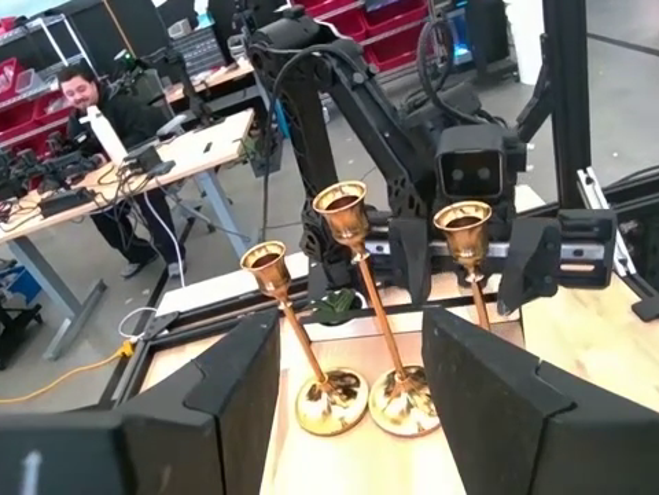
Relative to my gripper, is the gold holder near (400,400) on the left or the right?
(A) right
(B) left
A
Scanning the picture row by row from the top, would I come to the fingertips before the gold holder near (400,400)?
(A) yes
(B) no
A
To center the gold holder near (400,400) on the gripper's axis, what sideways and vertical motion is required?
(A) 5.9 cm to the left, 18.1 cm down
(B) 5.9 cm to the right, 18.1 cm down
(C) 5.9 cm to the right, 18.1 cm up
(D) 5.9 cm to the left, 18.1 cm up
B
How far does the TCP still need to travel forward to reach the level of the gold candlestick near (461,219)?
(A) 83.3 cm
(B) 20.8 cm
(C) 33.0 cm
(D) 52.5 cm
B
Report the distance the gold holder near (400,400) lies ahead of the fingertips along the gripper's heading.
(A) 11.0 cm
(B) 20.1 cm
B
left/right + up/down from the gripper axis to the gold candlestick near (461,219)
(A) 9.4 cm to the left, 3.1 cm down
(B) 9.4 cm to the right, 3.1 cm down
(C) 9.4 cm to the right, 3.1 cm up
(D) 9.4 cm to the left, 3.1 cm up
B
